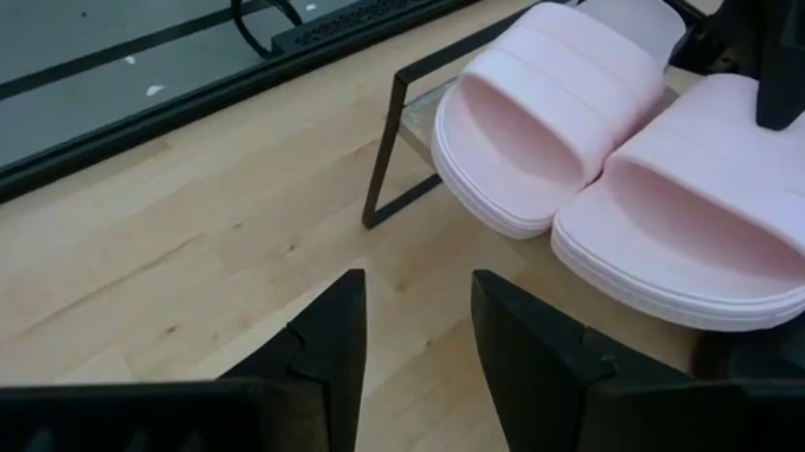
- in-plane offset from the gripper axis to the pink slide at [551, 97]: right 8.1 cm, up 2.9 cm
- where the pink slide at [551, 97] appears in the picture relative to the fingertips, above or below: above
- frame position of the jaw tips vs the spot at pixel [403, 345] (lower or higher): higher
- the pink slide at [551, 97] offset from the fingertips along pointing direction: 14.7 cm
